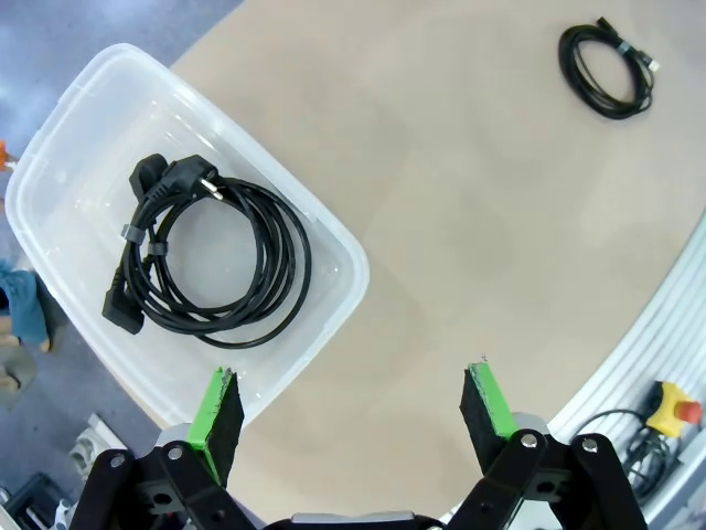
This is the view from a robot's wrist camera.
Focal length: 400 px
How far away from the viewer does point (414,502) sit?
Around 40.4 centimeters
How far away from the viewer does point (356,131) sit?
Around 39.3 centimeters
How far away from the viewer does point (199,82) sit?
Around 39.3 centimeters
How far away from the viewer does point (152,370) sit?
Around 31.4 centimeters
How far away from the viewer does point (168,469) sit?
Around 8.2 centimeters
